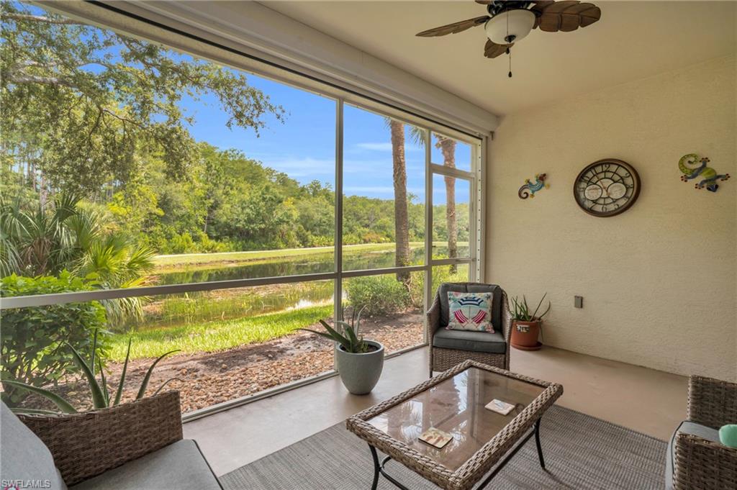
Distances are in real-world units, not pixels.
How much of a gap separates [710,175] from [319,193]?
342 centimetres

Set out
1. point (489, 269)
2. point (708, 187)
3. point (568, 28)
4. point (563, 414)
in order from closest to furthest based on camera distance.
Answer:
point (568, 28) → point (563, 414) → point (708, 187) → point (489, 269)

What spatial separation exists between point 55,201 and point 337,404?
7.12ft

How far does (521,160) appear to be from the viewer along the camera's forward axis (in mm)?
4145

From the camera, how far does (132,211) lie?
2.09 metres

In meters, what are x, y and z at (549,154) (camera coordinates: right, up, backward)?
(2.08, 1.04, -3.91)

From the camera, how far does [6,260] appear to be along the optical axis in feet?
5.69

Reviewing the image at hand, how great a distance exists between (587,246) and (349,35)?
316 cm

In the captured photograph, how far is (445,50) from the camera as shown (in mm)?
2766

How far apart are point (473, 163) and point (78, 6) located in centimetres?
396

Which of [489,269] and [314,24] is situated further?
[489,269]

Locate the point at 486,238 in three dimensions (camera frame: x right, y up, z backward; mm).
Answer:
(1560, 85, -4477)

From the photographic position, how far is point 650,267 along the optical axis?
3270 mm

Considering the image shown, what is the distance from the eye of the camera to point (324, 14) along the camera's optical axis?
2332 millimetres

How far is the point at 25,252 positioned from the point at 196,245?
831mm

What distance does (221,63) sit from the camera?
2.38 metres

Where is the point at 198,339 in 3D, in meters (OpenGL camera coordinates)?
(-1.21, -0.67, -2.41)

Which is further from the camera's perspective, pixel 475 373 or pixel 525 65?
pixel 525 65

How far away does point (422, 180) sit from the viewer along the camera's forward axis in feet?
12.6

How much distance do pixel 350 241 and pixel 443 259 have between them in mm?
1422

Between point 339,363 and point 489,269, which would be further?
point 489,269

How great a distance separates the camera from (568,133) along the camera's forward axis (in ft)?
12.3

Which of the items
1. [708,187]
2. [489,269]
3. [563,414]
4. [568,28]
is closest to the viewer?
[568,28]
